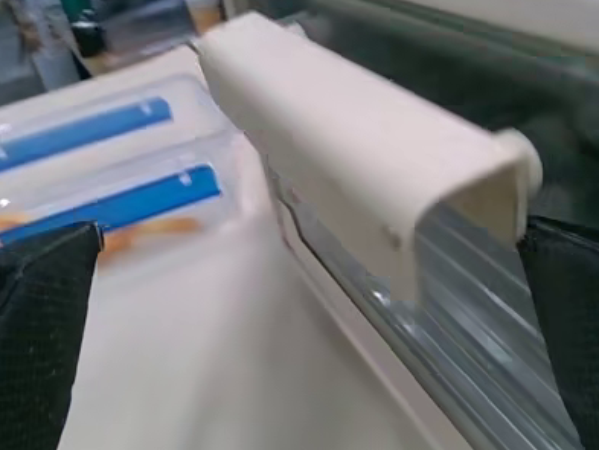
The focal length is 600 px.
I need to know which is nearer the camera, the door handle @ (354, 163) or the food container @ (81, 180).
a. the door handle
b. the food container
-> a. the door handle
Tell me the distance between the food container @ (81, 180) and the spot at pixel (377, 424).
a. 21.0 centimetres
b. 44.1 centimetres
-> a. 21.0 centimetres
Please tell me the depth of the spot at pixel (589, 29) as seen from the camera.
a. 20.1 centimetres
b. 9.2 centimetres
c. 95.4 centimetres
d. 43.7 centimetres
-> b. 9.2 centimetres
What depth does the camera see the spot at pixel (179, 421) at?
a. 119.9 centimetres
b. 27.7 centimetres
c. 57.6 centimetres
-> b. 27.7 centimetres
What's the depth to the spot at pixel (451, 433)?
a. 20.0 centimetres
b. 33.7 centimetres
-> a. 20.0 centimetres
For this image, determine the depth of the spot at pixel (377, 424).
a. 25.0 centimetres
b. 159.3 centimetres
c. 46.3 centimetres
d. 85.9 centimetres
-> a. 25.0 centimetres
